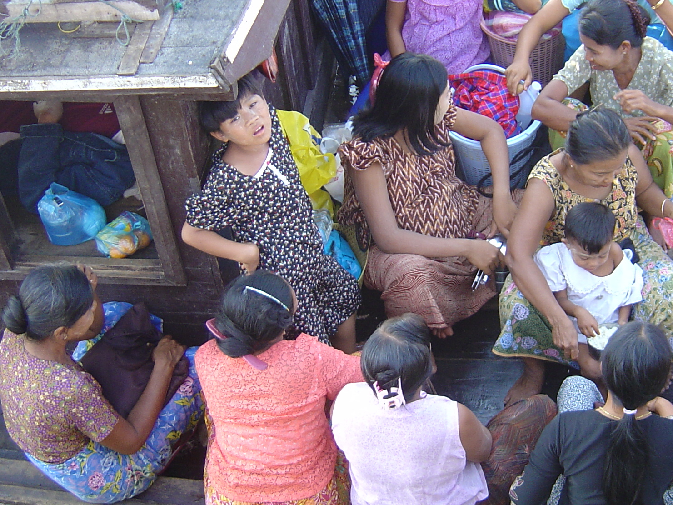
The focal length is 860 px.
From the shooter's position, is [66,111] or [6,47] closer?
[6,47]

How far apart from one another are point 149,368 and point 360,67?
2.00 meters

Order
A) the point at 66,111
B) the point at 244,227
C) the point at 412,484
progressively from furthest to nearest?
the point at 66,111, the point at 244,227, the point at 412,484

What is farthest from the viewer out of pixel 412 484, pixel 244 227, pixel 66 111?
pixel 66 111

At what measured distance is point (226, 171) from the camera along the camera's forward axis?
3.02 meters

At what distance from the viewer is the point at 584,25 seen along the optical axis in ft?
10.9

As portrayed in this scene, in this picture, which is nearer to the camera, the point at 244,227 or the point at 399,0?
the point at 244,227

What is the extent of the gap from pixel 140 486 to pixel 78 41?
64.7 inches

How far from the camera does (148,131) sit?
297cm

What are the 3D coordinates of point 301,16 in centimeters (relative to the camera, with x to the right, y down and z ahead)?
(-17, -115, 417)

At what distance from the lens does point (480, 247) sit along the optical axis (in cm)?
343

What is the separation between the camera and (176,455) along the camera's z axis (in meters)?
3.61

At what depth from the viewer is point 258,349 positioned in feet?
8.95

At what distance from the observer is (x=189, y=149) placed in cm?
298

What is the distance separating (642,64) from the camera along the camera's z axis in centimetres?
355

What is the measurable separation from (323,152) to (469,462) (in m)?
1.57

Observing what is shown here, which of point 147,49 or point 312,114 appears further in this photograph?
point 312,114

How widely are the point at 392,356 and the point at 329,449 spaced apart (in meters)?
0.69

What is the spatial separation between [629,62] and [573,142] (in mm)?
774

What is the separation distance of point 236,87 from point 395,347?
1000mm

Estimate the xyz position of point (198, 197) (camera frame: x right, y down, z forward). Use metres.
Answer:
(-0.47, -0.19, 3.01)

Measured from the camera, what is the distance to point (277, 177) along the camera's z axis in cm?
315

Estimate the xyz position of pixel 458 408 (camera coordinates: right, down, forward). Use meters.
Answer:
(0.38, 0.48, 2.63)
